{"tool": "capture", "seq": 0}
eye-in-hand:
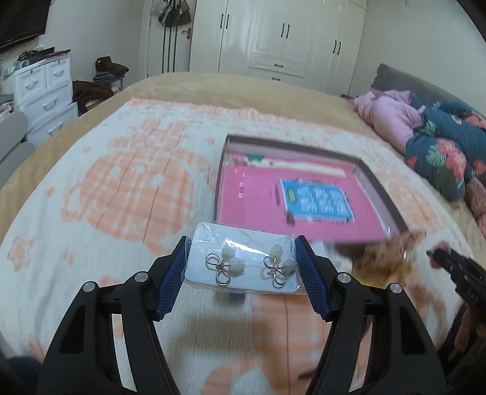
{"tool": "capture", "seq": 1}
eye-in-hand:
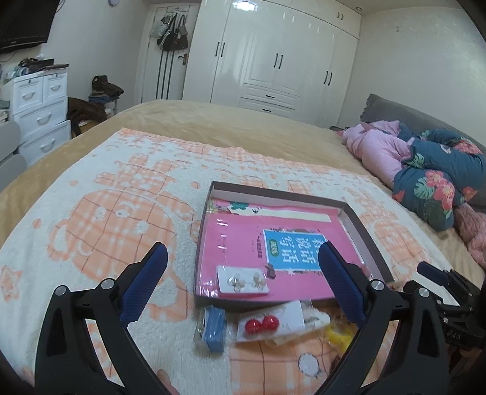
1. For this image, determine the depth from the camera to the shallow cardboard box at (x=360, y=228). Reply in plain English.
The camera sees the shallow cardboard box at (x=360, y=228) at a depth of 33.5 centimeters.
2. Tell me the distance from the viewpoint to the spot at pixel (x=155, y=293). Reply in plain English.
The estimated depth of the spot at pixel (x=155, y=293) from the camera is 18.8 centimeters.
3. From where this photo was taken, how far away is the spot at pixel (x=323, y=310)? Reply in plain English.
From the viewpoint of this photo, the spot at pixel (x=323, y=310) is 21.2 centimeters away.
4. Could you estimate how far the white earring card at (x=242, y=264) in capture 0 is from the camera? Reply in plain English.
The white earring card at (x=242, y=264) in capture 0 appears at a camera distance of 9.9 centimeters.
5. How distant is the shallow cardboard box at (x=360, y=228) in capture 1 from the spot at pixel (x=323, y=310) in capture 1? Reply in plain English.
A straight line from the spot at pixel (x=323, y=310) in capture 1 to the shallow cardboard box at (x=360, y=228) in capture 1 would be 20.2 centimeters long.
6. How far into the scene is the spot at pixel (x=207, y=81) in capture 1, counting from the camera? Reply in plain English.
The scene depth at the spot at pixel (x=207, y=81) in capture 1 is 220.4 centimeters.
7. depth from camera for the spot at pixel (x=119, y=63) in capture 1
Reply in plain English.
The camera sees the spot at pixel (x=119, y=63) in capture 1 at a depth of 173.7 centimeters.
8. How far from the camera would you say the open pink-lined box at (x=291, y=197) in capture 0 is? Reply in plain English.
The photo places the open pink-lined box at (x=291, y=197) in capture 0 at a depth of 29.1 centimeters.
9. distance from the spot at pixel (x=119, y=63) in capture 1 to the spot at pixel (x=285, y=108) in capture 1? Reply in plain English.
The actual distance between the spot at pixel (x=119, y=63) in capture 1 and the spot at pixel (x=285, y=108) in capture 1 is close to 250.7 centimeters.
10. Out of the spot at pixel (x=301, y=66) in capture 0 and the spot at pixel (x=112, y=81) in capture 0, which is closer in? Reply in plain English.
The spot at pixel (x=301, y=66) in capture 0 and the spot at pixel (x=112, y=81) in capture 0 differ in depth, and the closer of them is the spot at pixel (x=112, y=81) in capture 0.
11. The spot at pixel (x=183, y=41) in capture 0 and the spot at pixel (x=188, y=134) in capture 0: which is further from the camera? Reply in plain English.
From the camera's viewpoint, the farther of the spot at pixel (x=183, y=41) in capture 0 and the spot at pixel (x=188, y=134) in capture 0 is the spot at pixel (x=183, y=41) in capture 0.
